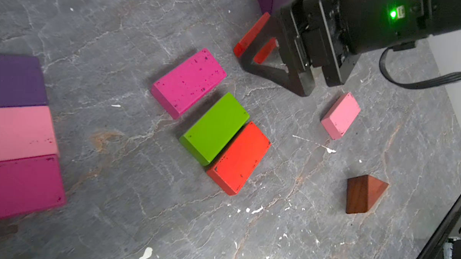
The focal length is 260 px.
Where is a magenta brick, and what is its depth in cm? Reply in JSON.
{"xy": [181, 87], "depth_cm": 20.6}
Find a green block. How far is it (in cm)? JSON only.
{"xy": [209, 135], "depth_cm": 21.1}
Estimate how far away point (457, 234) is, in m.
0.422
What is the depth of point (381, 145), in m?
0.374
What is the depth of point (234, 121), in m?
0.227
